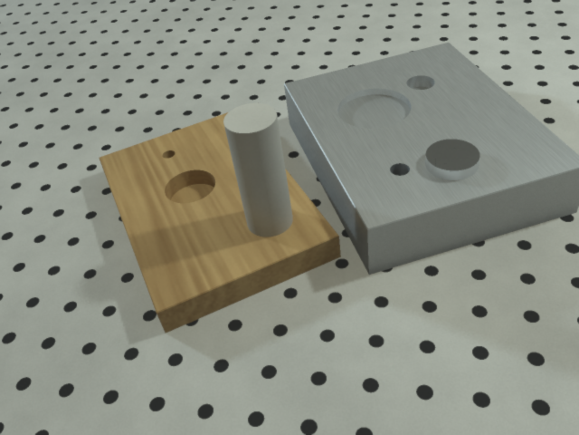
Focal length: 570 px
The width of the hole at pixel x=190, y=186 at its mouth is 3.1 cm.
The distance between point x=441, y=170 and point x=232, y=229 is 11.4 cm.
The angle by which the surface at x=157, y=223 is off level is 0 deg.
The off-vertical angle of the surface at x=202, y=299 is 1 deg.
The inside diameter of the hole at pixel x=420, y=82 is 1.8 cm.
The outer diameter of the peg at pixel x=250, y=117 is 2.5 cm.
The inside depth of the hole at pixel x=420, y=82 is 0.8 cm.
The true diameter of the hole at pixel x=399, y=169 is 1.0 cm.
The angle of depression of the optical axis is 43 deg.
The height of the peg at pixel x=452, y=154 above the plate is 0.6 cm.
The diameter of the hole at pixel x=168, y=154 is 0.8 cm.
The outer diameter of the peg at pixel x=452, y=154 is 2.7 cm.
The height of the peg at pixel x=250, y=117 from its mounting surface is 6.6 cm.
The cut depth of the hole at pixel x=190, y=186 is 1.1 cm.
